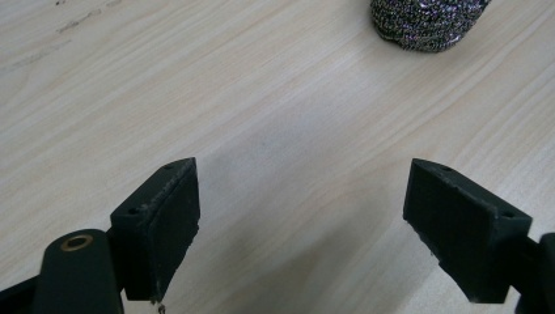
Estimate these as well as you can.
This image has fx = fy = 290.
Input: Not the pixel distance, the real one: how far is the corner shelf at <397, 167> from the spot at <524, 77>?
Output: Not in frame
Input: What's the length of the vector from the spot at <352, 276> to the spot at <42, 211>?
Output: Around 14.8 cm
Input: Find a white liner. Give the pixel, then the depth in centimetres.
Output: No white liner in view
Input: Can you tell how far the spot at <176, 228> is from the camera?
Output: Around 7.9 cm
